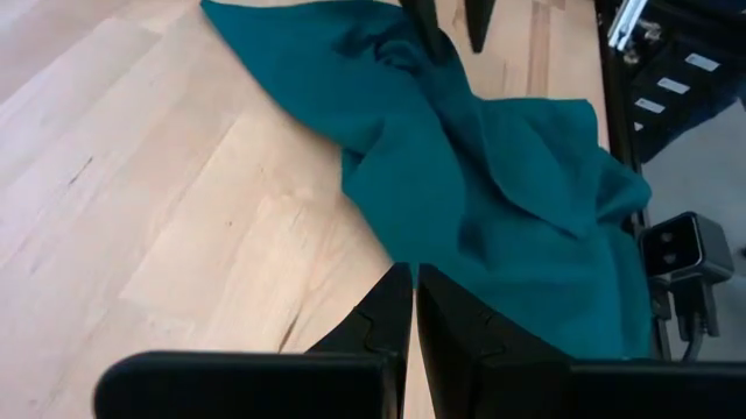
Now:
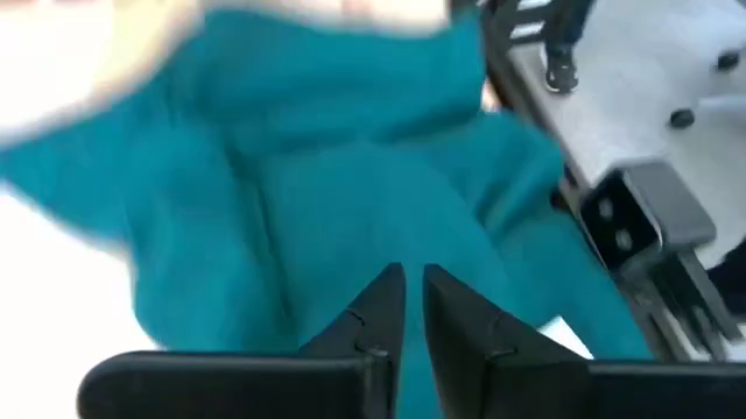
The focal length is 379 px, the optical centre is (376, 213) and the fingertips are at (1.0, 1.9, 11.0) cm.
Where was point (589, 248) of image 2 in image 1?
[640, 258]
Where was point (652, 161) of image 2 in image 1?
[713, 221]
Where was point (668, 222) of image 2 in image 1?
[708, 255]
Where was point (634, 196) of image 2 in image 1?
[695, 232]
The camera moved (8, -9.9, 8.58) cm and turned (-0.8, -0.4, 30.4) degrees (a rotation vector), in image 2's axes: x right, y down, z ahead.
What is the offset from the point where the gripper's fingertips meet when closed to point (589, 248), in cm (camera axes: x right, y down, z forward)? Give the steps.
Match in image 1: (640, 258)
Lens distortion: small
With the camera's turn undone = (640, 258) rotated by (0.8, 0.4, -30.4) degrees = (629, 112)
Parallax in y = 112 - 248 = -136 px
Pixels from centre = 112 - 213 = -101 px
Depth = (focal length · move down - pixels from centre · move ahead) / parallax = (379 · (-9.9) - (-101) · 8.58) / (-136) = (-3752.1 - (-866.58)) / (-136) = -2885.52 / (-136) = 21.2 cm
Right of the camera = (x - centre x) · depth / focal length = (589 - 376) · 21.2 / 379 = 11.9 cm
Down from the camera = (y - centre y) · depth / focal length = (248 - 213) · 21.2 / 379 = 2.0 cm
Offset = (right, down, depth) - fingertips = (11.9, 2.0, 21.2) - (1.0, 1.9, 11.0) = (10.9, 0.1, 10.2) cm
Would the fingertips close on that exact spot? no
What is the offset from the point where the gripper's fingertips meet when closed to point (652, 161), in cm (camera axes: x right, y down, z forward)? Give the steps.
Match in image 1: (713, 221)
Lens distortion: small
With the camera's turn undone = (713, 221) rotated by (0.8, 0.4, -30.4) degrees = (675, 42)
Parallax in y = 42 - 161 = -119 px
Pixels from centre = 42 - 213 = -171 px
Depth = (focal length · move down - pixels from centre · move ahead) / parallax = (379 · (-9.9) - (-171) · 8.58) / (-119) = (-3752.1 - (-1467.18)) / (-119) = -2284.92 / (-119) = 19.2 cm
Right of the camera ≈ 14.2 cm
Down from the camera ≈ -2.7 cm
Offset = (right, down, depth) - fingertips = (14.2, -2.7, 19.2) - (1.0, 1.9, 11.0) = (13.2, -4.6, 8.2) cm
Would the fingertips close on that exact spot? no
